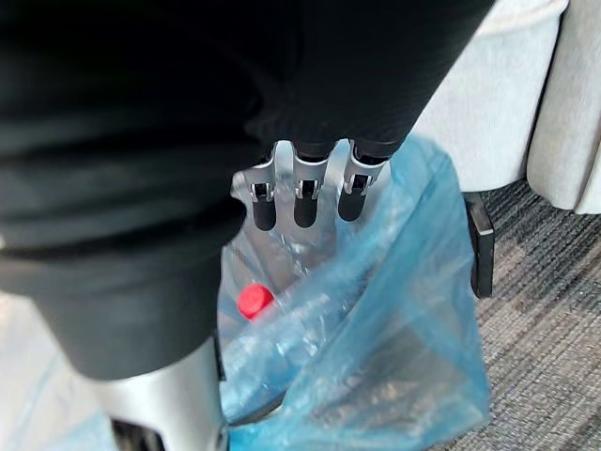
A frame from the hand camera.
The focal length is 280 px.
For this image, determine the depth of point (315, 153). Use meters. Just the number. 0.116
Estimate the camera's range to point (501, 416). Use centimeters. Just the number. 30.7
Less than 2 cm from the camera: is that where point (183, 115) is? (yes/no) No
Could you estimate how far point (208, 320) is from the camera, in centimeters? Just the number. 7.0
